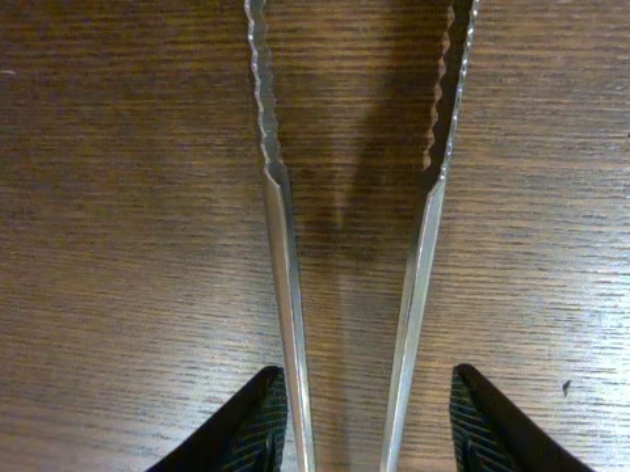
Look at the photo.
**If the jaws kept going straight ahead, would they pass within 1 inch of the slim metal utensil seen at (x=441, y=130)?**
Nope

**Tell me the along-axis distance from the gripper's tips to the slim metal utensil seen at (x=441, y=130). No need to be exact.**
Around 1 inch to go.

